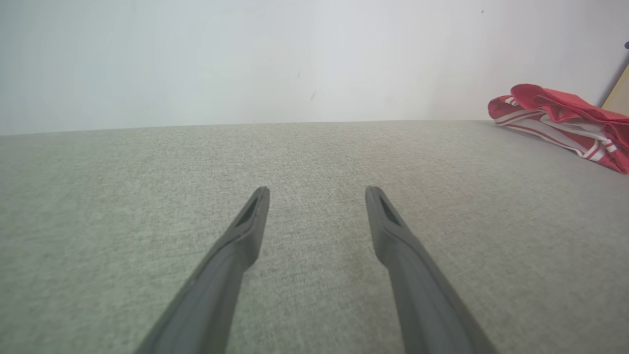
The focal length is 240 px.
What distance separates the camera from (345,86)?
1.616 ft

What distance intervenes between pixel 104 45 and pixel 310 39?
31.2 cm

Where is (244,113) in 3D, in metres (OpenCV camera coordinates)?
(-0.133, -0.137, 0.445)

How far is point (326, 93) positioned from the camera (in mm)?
485

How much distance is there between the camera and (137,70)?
0.35 m

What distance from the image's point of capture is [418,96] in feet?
1.90

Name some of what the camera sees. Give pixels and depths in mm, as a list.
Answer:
- wall [295, 58]: 426 mm

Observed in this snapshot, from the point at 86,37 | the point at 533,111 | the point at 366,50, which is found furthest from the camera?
the point at 366,50

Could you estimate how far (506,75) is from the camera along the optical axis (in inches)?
25.45

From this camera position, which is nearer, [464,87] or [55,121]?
[55,121]

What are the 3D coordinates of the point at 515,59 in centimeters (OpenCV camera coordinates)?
(54.8, -35.0, 62.6)

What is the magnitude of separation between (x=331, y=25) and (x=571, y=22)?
29.77 inches

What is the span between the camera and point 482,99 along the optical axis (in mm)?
663

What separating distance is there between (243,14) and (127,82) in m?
0.21

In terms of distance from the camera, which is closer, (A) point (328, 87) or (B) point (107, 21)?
(B) point (107, 21)

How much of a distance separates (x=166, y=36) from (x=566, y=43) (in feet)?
3.42

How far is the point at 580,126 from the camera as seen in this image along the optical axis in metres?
0.32

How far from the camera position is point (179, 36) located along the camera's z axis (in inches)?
13.57
